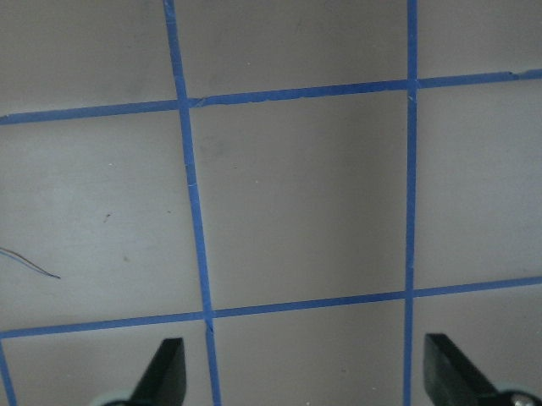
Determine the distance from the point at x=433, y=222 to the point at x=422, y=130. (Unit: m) 0.106
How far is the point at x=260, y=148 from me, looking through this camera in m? 0.419
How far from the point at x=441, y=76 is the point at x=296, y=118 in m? 0.158
